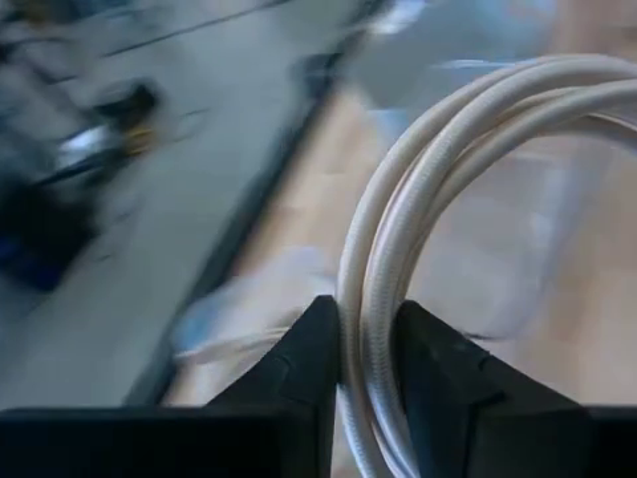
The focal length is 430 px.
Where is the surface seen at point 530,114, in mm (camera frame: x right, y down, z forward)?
(51, -30, 103)

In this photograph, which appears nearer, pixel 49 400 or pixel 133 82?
pixel 49 400

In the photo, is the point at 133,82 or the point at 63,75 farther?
the point at 133,82

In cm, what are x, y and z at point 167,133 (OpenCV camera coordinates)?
(-108.3, -75.8, 311.6)

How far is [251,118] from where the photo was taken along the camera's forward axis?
2763mm

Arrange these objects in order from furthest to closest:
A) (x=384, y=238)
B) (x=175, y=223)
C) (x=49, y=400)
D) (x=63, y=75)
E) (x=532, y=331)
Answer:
(x=63, y=75), (x=175, y=223), (x=49, y=400), (x=532, y=331), (x=384, y=238)

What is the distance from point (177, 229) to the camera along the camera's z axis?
230.8 cm

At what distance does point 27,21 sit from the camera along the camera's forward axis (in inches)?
106.01

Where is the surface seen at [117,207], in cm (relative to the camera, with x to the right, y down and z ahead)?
(-126.0, -19.5, 271.4)

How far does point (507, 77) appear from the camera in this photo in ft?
0.34

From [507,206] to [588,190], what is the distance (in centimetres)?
7.2

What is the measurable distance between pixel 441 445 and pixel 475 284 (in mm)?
340

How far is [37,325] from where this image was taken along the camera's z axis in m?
2.23

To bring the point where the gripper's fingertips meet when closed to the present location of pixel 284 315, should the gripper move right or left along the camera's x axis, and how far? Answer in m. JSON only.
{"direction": "left", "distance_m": 0.048}

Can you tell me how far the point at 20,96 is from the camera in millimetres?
2648

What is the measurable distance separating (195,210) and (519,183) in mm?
2108

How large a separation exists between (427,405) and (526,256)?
13.80 inches

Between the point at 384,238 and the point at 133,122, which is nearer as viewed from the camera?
the point at 384,238

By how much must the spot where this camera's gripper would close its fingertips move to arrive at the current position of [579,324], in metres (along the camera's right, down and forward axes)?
(0.192, 0.047, 0.221)

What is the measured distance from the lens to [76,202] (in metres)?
2.71

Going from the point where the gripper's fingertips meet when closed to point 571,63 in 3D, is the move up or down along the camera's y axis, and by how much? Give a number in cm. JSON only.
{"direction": "up", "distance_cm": 6.4}

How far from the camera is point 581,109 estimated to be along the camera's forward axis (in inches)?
4.13

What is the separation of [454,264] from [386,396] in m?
0.34

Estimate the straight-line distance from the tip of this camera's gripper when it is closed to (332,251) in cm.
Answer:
38.1

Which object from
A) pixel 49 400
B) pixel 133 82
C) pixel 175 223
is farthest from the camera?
pixel 133 82

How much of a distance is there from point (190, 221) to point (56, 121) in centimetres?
132.7

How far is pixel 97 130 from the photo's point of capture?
2.94 metres
